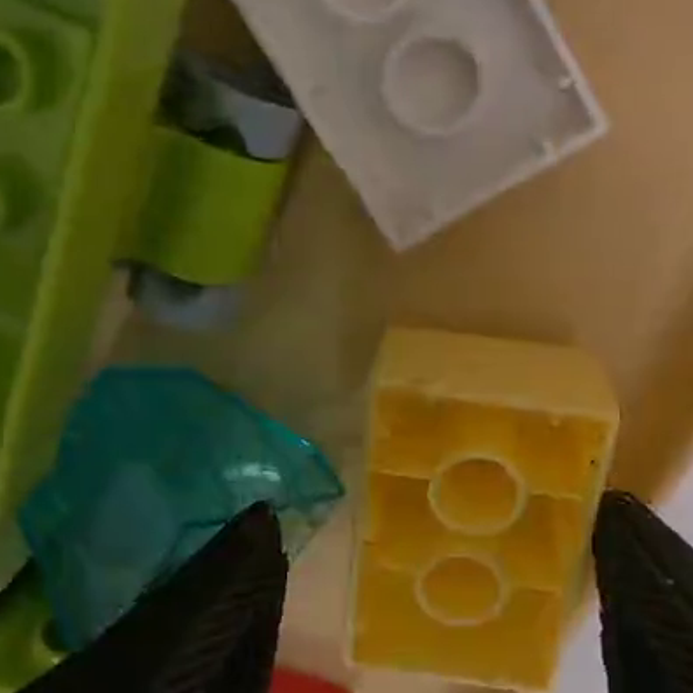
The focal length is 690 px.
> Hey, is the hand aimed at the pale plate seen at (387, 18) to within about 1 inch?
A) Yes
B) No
B)
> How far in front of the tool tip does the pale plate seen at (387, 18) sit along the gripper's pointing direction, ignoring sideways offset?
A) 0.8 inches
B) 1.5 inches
A)
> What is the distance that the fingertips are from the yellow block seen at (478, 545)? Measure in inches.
0.2 inches
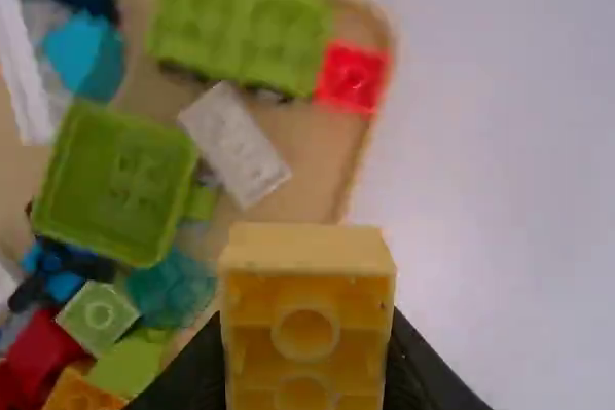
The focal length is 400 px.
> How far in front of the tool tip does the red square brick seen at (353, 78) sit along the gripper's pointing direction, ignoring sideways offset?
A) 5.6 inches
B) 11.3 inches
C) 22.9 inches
A)
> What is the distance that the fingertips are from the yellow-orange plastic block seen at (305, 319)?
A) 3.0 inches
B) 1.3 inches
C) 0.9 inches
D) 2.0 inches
C)
